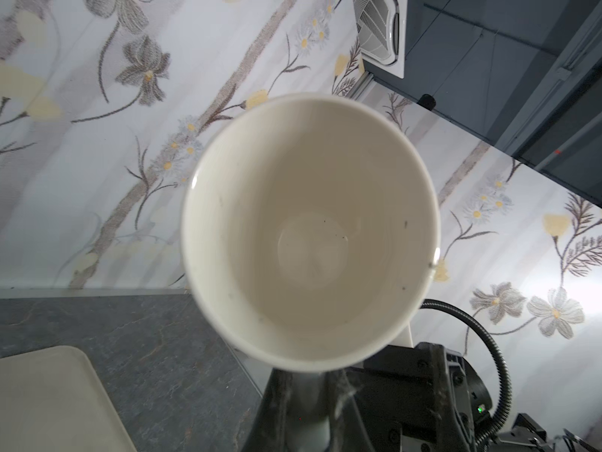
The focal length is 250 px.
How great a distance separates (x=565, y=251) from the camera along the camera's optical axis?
0.632 meters

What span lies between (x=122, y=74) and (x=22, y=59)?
11.4 centimetres

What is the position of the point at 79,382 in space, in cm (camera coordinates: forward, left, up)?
(41.5, 35.6, -23.5)

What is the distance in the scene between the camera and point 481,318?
2.160 feet

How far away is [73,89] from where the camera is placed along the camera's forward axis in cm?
39.0

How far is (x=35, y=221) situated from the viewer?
1.477 feet

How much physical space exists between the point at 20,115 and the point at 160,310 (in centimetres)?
47.0

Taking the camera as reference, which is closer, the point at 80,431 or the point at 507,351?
the point at 80,431

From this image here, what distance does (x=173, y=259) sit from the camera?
749 mm

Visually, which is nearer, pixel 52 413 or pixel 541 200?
pixel 52 413

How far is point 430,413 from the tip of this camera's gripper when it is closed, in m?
0.135

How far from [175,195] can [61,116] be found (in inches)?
10.22

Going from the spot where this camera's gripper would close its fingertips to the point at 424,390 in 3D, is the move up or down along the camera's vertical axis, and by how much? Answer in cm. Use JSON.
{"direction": "down", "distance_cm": 6.0}

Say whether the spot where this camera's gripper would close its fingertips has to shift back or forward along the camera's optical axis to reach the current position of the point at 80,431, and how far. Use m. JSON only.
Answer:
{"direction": "forward", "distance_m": 0.275}

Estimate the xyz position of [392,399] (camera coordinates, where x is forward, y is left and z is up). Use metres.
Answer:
(0.184, -0.067, -0.119)

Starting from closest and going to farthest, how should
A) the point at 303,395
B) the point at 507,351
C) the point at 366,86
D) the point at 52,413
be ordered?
the point at 303,395
the point at 52,413
the point at 507,351
the point at 366,86

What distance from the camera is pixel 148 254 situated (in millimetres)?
673

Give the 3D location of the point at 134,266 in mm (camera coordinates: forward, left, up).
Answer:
(659, 427, -98)

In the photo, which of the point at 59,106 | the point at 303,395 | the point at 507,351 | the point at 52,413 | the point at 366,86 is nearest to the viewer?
the point at 303,395

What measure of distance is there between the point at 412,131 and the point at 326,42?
368 mm

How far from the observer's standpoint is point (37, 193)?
43.0cm

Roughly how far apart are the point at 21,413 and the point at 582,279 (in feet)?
3.640

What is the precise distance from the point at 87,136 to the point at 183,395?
49.6 cm

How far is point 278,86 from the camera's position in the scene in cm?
68.1

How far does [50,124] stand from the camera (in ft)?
1.295

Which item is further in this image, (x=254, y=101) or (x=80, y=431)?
(x=254, y=101)

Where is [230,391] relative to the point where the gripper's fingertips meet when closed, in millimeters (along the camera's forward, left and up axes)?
(537, 176, -334)
